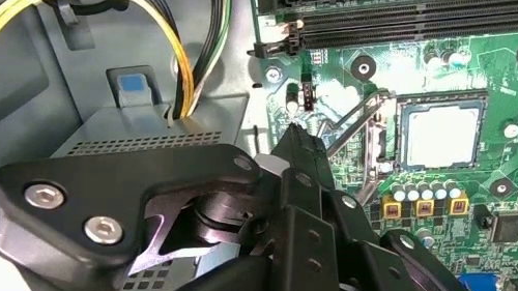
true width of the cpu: 3.7 centimeters.
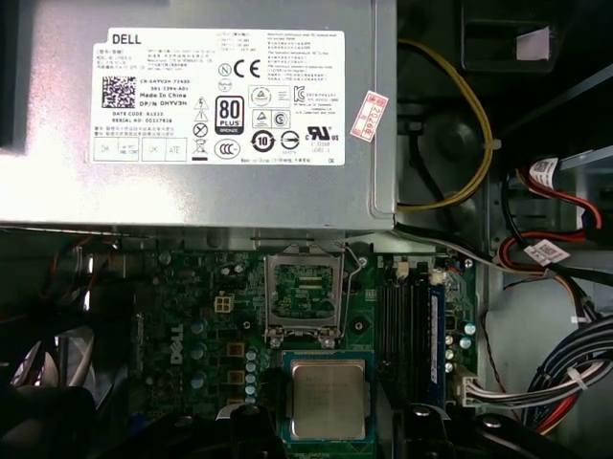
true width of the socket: 5.0 centimeters.
